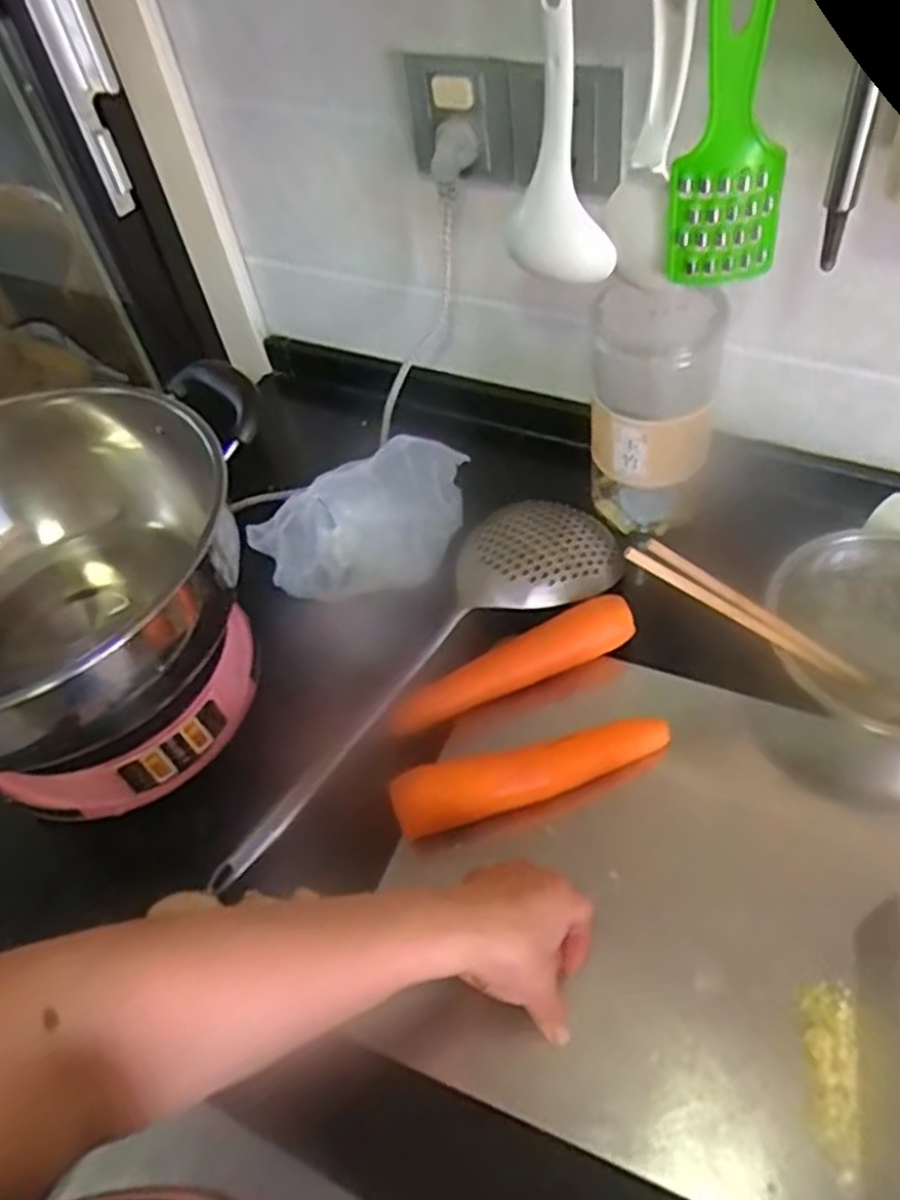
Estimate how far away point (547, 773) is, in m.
0.52
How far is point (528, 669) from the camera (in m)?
0.58
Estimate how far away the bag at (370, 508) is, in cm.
67.0
